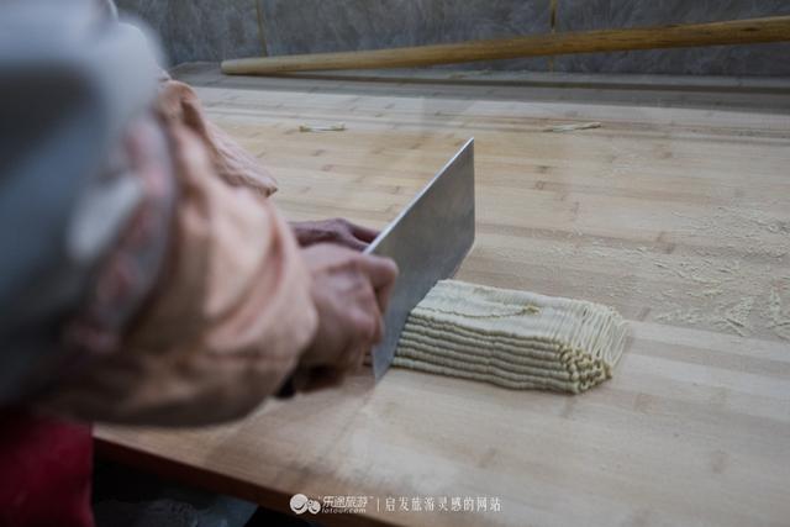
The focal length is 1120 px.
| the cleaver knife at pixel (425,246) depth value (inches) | 32.9 |
